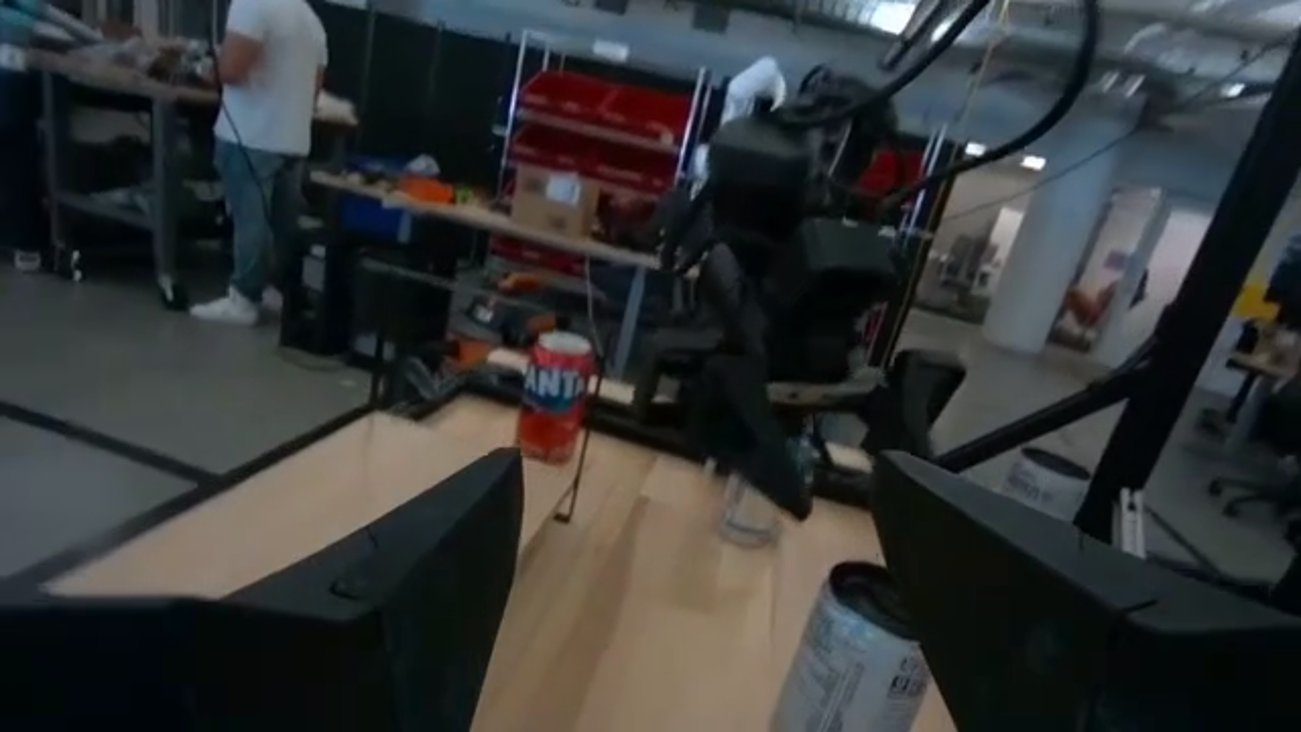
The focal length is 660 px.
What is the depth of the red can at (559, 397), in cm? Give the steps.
Physical size ≈ 5.9 cm
Edge pixels: (525, 390), (583, 402)
Size in the image = sqrt((583 - 525)^2 + (402 - 390)^2) = 59 px
Distance = focal length * physical size / size in the image = 660 * 5.9 / 59 = 66.0 cm
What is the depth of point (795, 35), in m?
4.388
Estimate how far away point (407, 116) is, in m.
3.721
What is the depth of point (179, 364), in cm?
257.4
